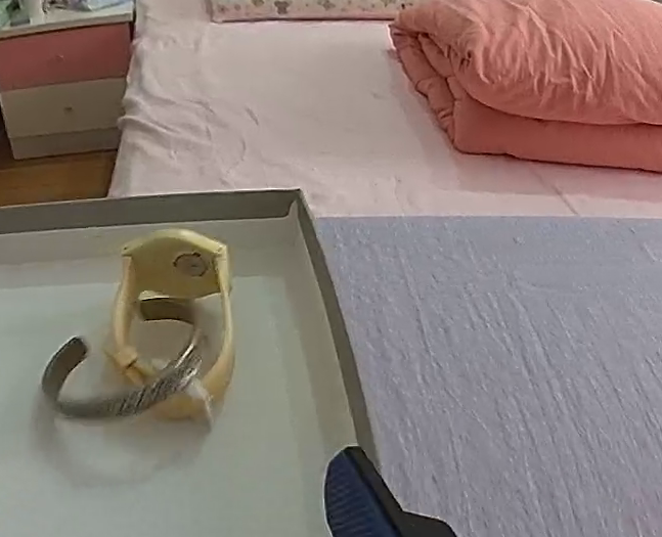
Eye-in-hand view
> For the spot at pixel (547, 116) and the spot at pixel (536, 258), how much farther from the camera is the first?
About 68.0 centimetres.
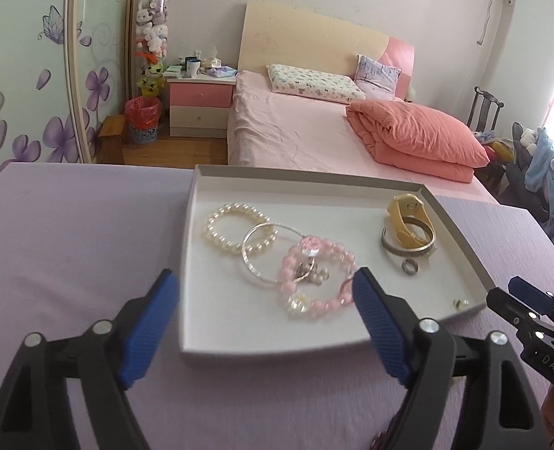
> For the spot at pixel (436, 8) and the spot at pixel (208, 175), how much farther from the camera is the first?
About 121.7 centimetres.
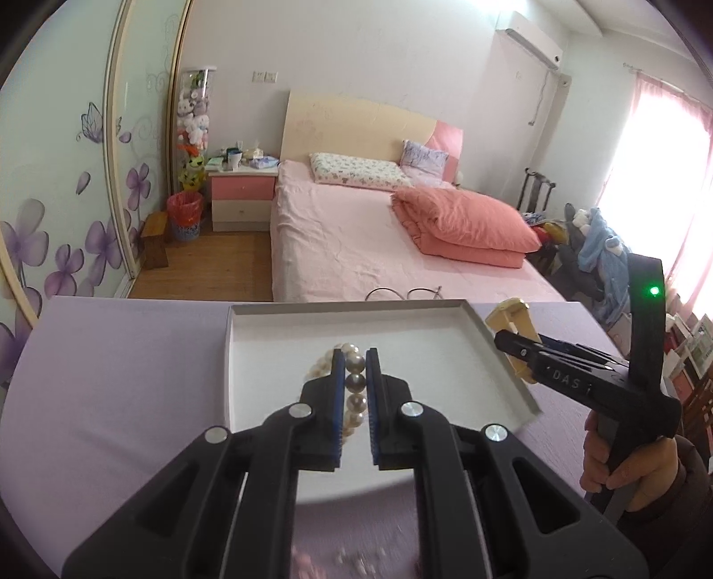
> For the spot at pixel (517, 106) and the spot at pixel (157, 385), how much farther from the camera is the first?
About 168.8 centimetres.
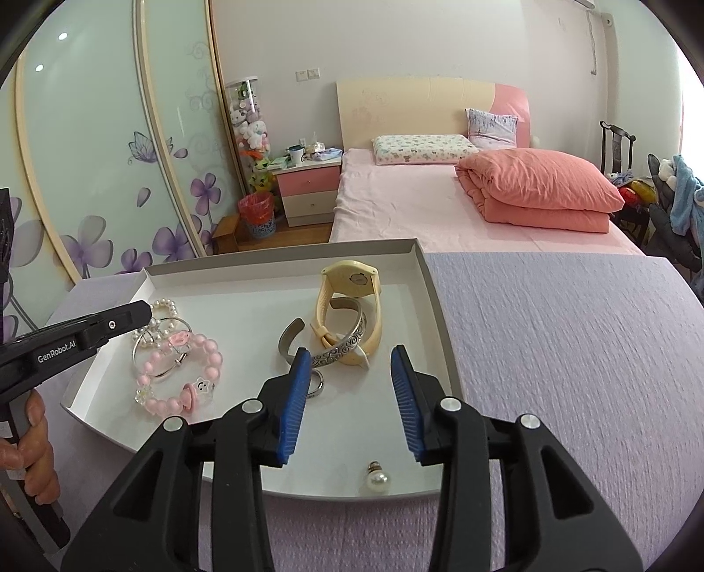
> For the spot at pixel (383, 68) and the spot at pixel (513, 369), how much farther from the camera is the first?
About 130.3 centimetres.
